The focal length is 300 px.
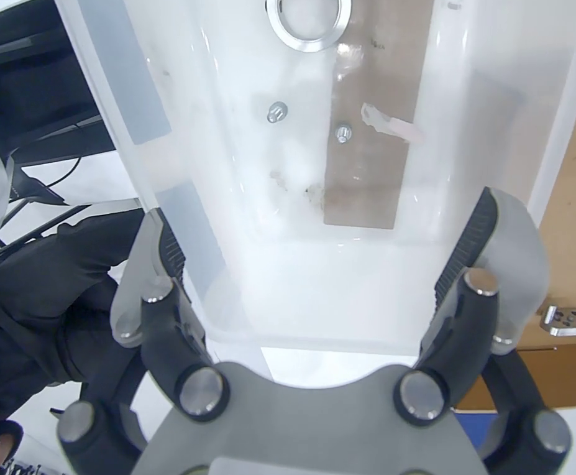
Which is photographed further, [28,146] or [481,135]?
[28,146]

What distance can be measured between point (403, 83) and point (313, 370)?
0.385 meters

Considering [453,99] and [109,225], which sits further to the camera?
[109,225]

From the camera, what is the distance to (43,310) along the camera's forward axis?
0.829 meters

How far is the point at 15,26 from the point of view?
0.502m

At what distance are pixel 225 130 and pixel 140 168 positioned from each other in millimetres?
98

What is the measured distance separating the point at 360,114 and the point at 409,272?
16.5 cm

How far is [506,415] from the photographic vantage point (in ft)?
0.249

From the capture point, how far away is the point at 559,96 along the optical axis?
9.8cm

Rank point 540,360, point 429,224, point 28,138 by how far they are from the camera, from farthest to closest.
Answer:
point 28,138, point 540,360, point 429,224

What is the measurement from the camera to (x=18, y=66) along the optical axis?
0.526 metres

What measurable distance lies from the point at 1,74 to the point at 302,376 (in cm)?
76.5

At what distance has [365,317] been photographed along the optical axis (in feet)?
1.136

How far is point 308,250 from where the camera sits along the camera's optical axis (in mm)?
294

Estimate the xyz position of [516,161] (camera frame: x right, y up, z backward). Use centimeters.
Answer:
(11.5, 3.7, -13.6)

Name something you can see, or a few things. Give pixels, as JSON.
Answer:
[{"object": "metal ring", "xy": [275, 8]}]

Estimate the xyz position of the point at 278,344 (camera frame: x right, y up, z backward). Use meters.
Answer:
(-0.004, -0.076, -0.226)

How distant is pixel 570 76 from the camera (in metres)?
0.092
